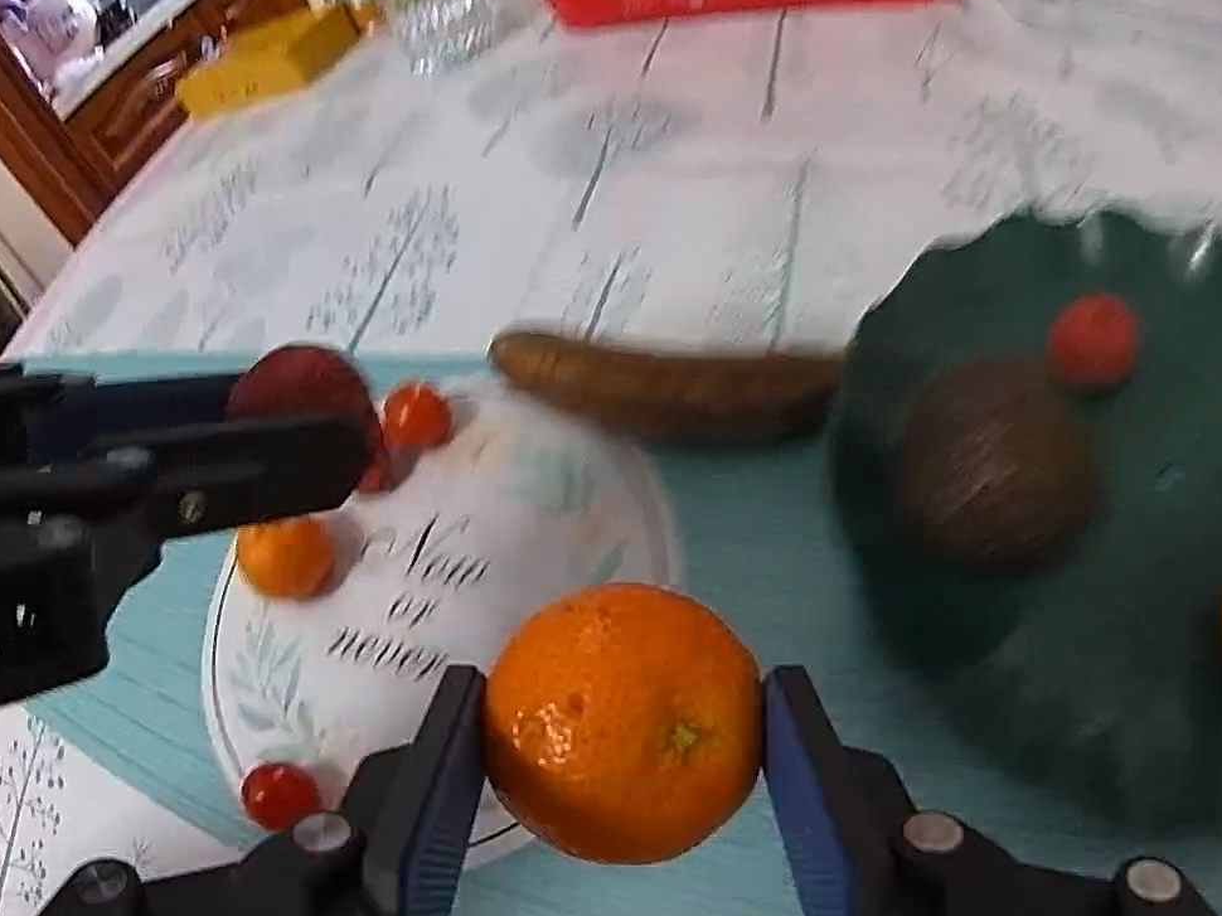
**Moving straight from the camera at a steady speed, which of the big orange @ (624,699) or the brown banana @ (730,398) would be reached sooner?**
the big orange

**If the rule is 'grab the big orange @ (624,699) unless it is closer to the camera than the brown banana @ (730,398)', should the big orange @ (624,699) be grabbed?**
no

